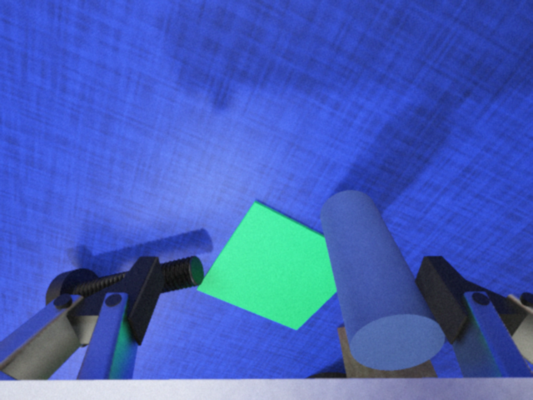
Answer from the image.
To aim the arm at the bolt at pixel <81, 285>, jog it 5.3 inches to the left and 2.9 inches down.
Aiming the tool tip at the cylinder at pixel <376, 287> without moving forward requires 1.3 inches to the right and 0.4 inches down.
Along the camera's viewing axis, the cylinder at pixel <376, 287> is 4.6 inches out.
From the end effector fingertips to the tile at pixel <272, 268> it is 4.0 inches.
The left/right displacement of point <127, 2> relative to the tool tip is 2.8 inches to the left.
